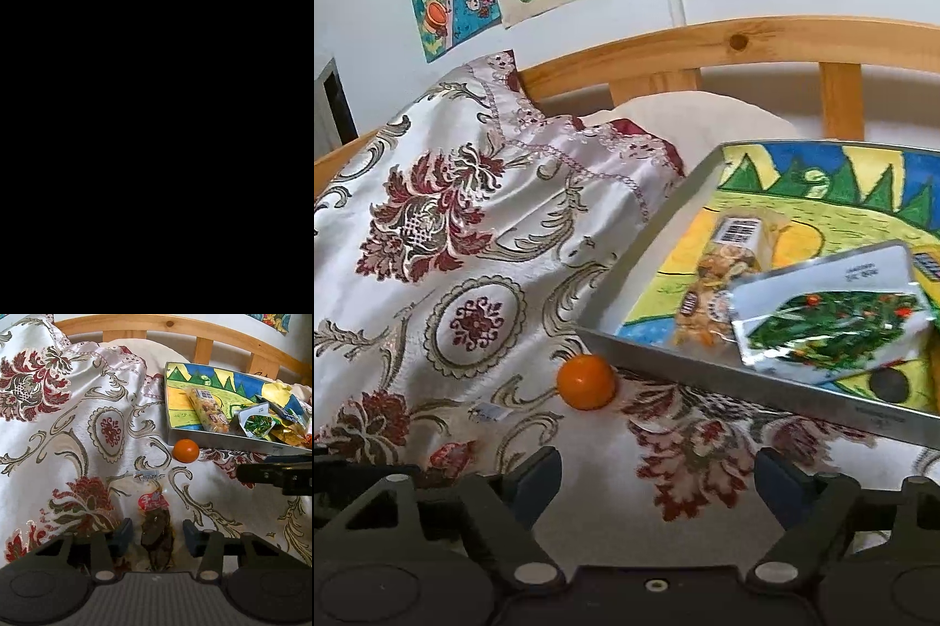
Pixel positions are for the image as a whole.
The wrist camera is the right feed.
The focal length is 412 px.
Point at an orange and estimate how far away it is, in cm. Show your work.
Pixel: (586, 383)
Endpoints: (555, 382), (617, 382)
Span in pixels = 617 - 555 = 62 px
Physical span ≈ 3.6 cm
Distance from the camera = focal length × physical span / span in pixels = 412 × 3.6 / 62 = 23.9 cm
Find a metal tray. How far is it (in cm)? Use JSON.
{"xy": [708, 382], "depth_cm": 21.1}
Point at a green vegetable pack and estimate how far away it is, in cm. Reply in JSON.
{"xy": [828, 319], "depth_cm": 18.2}
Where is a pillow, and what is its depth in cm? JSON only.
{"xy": [697, 121], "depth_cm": 38.6}
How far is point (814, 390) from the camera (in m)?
0.17
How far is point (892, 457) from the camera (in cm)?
16.1
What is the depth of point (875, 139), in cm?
36.3
